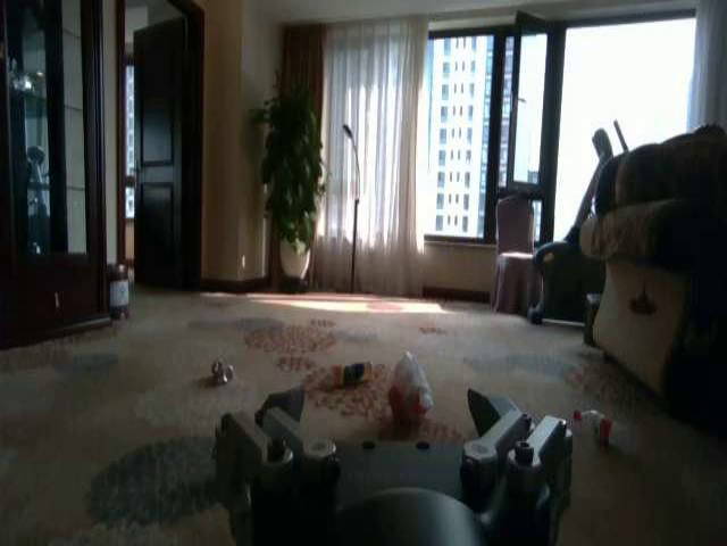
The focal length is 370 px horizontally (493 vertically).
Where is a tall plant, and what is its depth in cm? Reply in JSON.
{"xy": [291, 164], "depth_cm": 365.3}
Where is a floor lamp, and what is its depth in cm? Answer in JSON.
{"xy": [347, 130], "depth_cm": 404.9}
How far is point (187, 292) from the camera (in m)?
3.557
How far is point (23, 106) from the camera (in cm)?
203.6
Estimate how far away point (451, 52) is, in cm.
415.1
